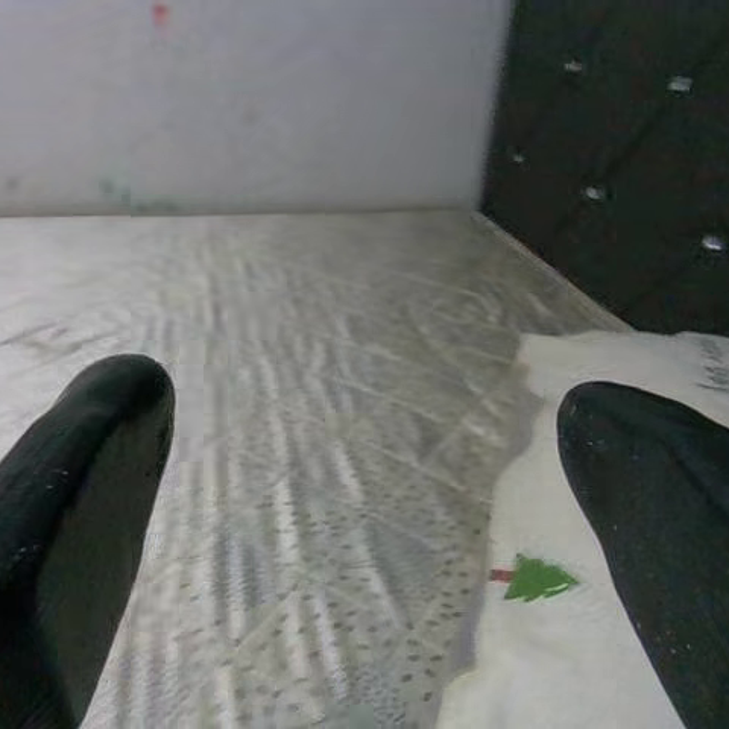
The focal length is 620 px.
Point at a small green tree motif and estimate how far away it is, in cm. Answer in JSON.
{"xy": [532, 579], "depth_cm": 39.6}
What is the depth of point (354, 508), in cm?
60.2
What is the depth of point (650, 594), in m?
0.078
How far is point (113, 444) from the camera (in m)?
0.077
